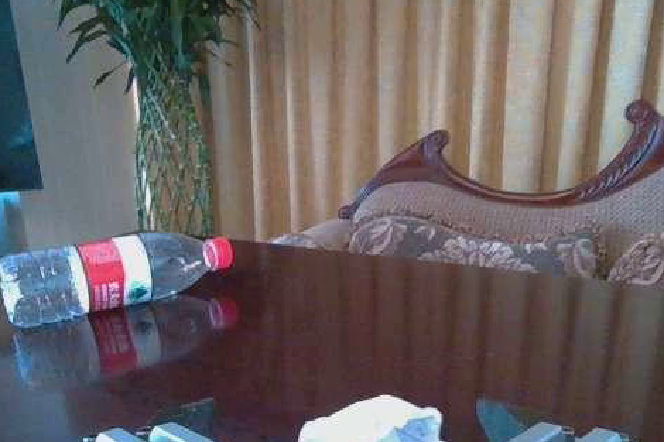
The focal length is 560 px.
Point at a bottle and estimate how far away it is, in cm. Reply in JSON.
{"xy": [58, 284], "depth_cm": 45.9}
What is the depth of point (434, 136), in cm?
177.2
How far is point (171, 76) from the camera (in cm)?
202.7
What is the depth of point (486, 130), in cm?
218.6
